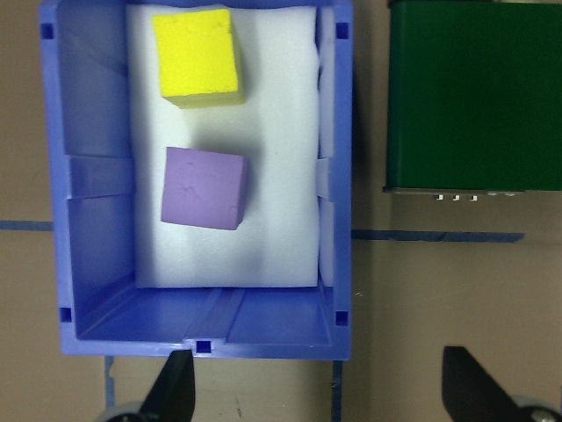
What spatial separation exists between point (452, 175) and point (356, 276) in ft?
0.447

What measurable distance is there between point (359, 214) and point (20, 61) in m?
0.378

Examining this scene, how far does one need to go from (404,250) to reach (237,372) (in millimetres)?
211

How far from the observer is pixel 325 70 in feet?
1.123

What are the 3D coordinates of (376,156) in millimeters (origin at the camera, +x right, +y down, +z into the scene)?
(86, -51, 380)

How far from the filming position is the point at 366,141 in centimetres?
37.8

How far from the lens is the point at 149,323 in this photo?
307 mm

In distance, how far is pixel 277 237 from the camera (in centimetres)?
37.0

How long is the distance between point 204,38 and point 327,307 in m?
0.228

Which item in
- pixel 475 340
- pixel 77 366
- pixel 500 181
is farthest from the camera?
pixel 77 366

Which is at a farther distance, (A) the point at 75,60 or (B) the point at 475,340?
(B) the point at 475,340

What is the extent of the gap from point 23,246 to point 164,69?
0.880ft

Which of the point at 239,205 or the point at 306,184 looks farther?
the point at 306,184

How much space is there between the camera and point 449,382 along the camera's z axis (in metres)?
0.135

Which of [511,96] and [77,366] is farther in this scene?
[77,366]

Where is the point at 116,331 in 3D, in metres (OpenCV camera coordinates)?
(-0.122, 0.088, 0.295)

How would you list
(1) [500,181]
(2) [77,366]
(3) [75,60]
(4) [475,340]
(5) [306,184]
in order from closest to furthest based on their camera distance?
(3) [75,60]
(1) [500,181]
(5) [306,184]
(4) [475,340]
(2) [77,366]

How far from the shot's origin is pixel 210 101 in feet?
1.111

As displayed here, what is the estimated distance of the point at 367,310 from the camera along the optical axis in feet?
1.318

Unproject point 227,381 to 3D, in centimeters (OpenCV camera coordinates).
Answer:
(-5.9, 17.7, 42.3)

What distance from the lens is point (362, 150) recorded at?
379 mm

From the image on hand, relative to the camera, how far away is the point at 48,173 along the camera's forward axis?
1.386ft

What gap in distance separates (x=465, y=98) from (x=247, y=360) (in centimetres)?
31.8
